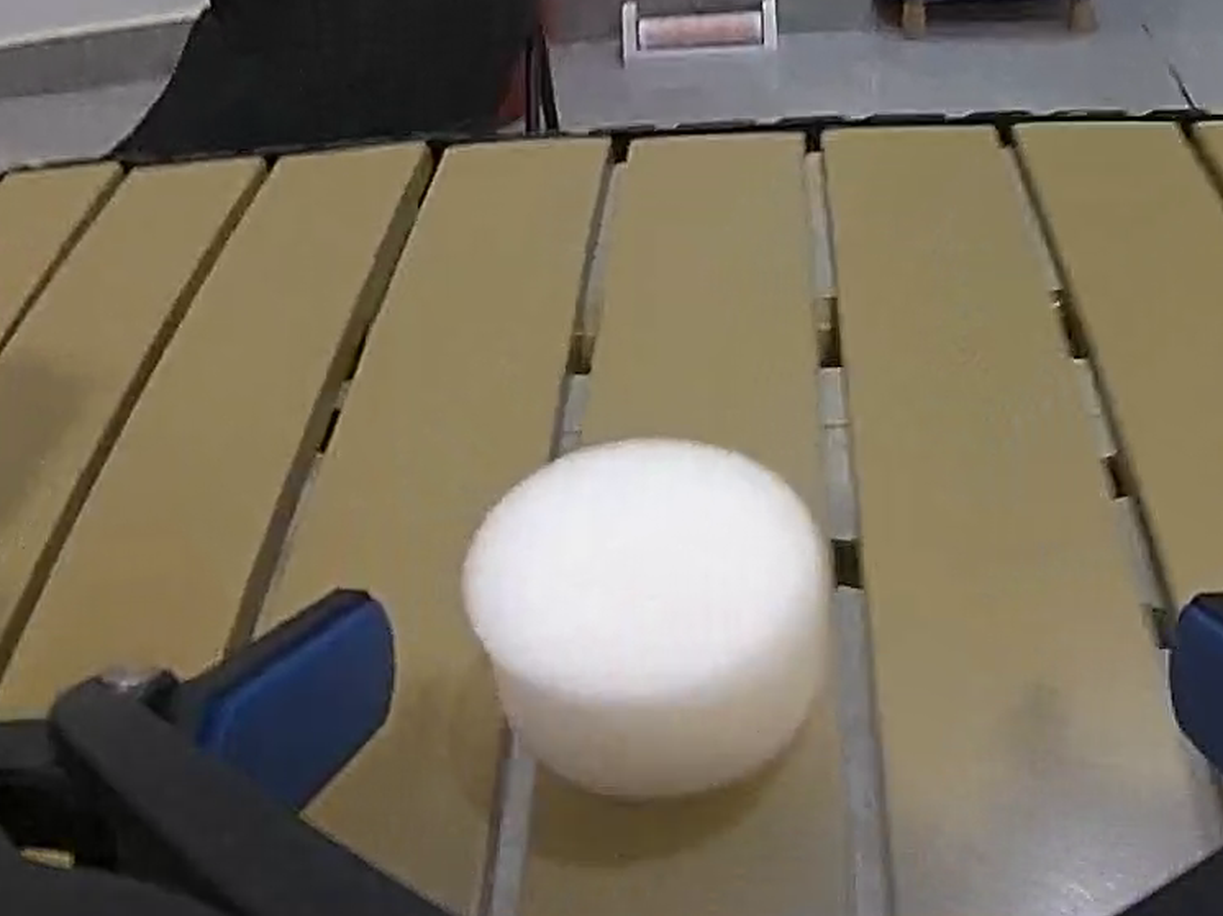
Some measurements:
gripper aperture needed for the white foam cylinder at pixel column 648, row 618? 5.8cm
Need depth of the white foam cylinder at pixel column 648, row 618 from the camera. 18.4cm
